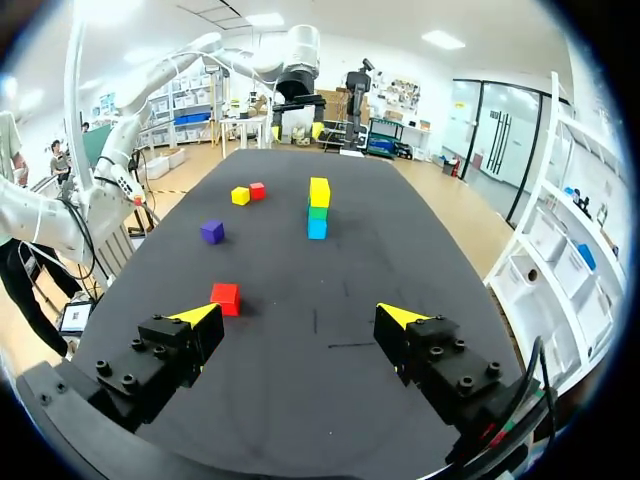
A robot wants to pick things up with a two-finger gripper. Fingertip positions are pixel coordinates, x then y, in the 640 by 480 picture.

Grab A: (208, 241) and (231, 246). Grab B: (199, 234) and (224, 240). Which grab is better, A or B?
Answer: B

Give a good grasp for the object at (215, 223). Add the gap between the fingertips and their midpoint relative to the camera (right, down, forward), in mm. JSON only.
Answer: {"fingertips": [[198, 237], [228, 235]], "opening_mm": 57, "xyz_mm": [-166, 7, 354]}

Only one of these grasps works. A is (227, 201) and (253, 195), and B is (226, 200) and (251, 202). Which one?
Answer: B

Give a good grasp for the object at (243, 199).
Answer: [[227, 197], [253, 202]]

